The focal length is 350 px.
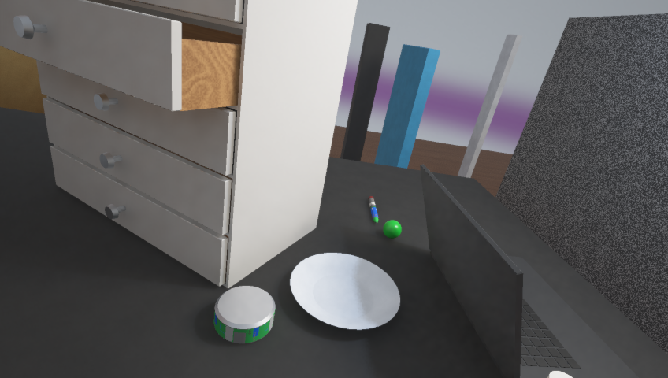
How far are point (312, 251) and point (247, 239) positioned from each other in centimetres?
17.6

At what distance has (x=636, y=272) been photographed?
81.1 cm

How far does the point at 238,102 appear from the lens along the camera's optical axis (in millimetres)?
449

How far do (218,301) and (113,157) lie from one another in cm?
30.9

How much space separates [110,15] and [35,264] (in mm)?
415

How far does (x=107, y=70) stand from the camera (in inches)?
16.08

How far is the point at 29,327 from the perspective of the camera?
1.454 ft

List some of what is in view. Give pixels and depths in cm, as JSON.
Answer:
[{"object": "plate", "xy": [345, 290], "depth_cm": 61.0}, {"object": "ball", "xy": [392, 229], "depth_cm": 78.8}, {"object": "can", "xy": [244, 314], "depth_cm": 48.1}]

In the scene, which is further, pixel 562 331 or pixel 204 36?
pixel 204 36

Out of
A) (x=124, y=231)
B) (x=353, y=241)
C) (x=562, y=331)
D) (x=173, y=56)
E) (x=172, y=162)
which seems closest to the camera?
(x=173, y=56)

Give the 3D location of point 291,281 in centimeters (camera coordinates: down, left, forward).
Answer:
(15.4, 7.0, 57.7)

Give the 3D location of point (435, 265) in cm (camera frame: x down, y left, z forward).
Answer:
(16.4, -21.7, 74.1)

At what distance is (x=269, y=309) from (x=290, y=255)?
0.188m

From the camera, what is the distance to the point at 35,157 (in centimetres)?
86.2

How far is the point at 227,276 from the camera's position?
0.561m

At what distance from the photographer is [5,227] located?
60.8 centimetres

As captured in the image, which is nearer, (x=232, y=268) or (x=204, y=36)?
(x=232, y=268)

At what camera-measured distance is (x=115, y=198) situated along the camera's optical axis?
0.643m
